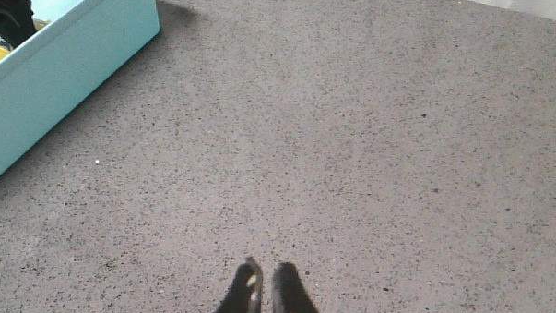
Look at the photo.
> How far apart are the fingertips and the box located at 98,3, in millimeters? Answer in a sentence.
From the fingertips, the distance to the box located at 98,3 comes to 427 mm.
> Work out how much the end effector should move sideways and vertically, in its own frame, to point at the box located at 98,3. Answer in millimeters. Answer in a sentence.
The alignment correction needed for the box located at 98,3 in gripper coordinates is 161 mm to the left and 70 mm up.
